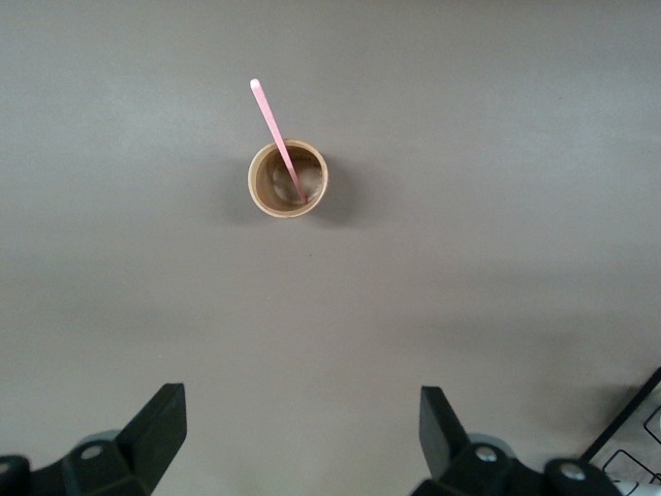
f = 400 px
Query: What's the approach-axis offset to the pink chopstick from the fingertips?
Result: 17.2 cm from the fingertips.
Query: gap between jaw tips and the tan-brown cup?
Result: The fingertips are 39.0 cm from the tan-brown cup.
Query: left or right of the jaws: the pink chopstick
Result: Left, no doubt.
Query: Which vertical way does the arm shift, in its camera's picture, to aim straight at the pink chopstick?
Result: Up in the wrist-cam view.
